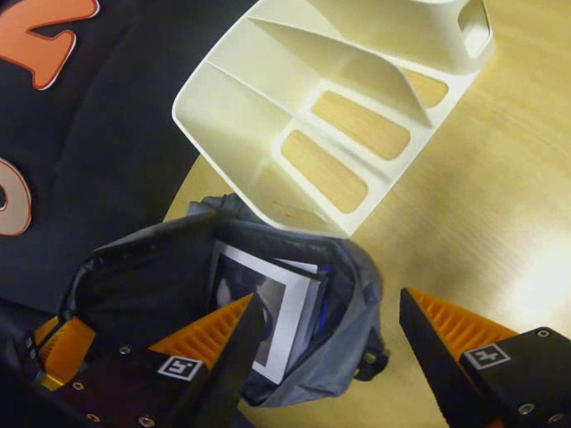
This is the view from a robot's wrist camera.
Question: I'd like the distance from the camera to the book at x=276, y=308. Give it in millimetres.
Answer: I'd estimate 289 millimetres.

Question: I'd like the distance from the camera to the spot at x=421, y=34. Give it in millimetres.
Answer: The spot at x=421, y=34 sits about 182 millimetres away.

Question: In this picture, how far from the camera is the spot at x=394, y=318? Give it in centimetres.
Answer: That's 25.9 centimetres.

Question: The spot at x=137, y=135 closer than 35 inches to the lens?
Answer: yes

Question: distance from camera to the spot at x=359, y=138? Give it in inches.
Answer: Approximately 12.3 inches.

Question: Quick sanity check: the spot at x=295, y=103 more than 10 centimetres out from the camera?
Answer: yes

